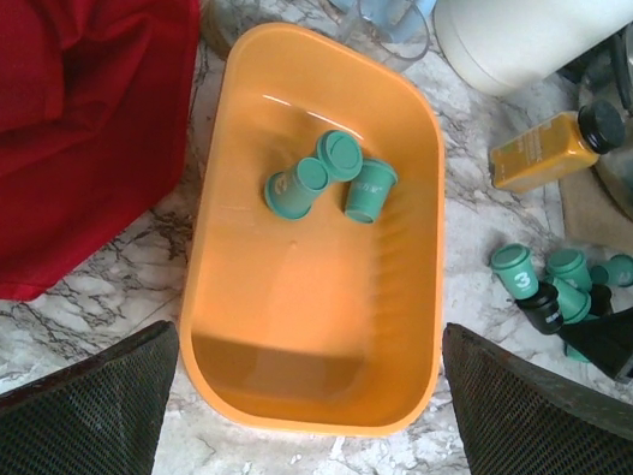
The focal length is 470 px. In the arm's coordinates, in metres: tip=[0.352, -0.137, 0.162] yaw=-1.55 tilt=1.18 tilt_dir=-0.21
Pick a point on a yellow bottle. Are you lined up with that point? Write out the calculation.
Yellow bottle: pixel (568, 142)
Where the gripper would land if it went straight down: (179, 361)
Offset right in the picture ≈ 0.286 m
Offset up in the picture ≈ 0.181 m
Picture right, in the arm's axes = (cos(yaw), sin(yaw)) = (cos(-1.55), sin(-1.55)) = (0.021, -1.000)
Picture up, in the arm's axes = (-sin(yaw), cos(yaw)) = (1.000, 0.021)
Move = offset right * picture right + offset up * picture up = 0.286 * (0.021, -1.000) + 0.181 * (1.000, 0.021) = (0.187, -0.282) m
New position = tip + move = (0.352, -0.137) + (0.187, -0.282) = (0.539, -0.419) m
Length of the move = sqrt(0.187^2 + (-0.282)^2) = 0.338 m
Lined up (within 0.02 m)? 0.338 >= 0.02, so no
